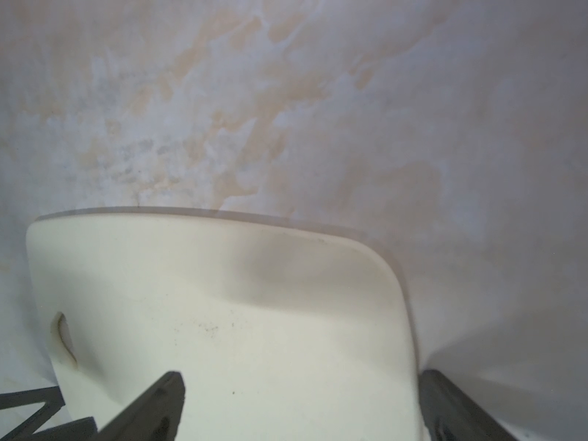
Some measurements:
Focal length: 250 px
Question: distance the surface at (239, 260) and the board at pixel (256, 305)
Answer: 2.1 cm

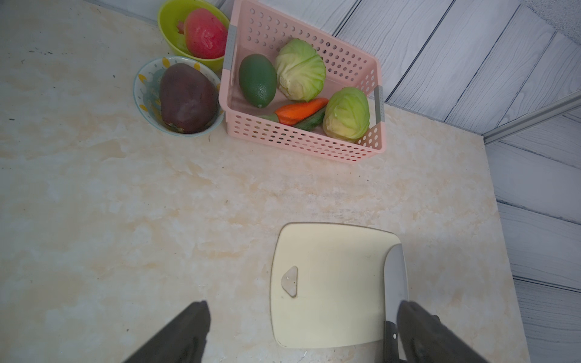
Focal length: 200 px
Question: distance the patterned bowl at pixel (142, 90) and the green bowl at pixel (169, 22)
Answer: 13.8 cm

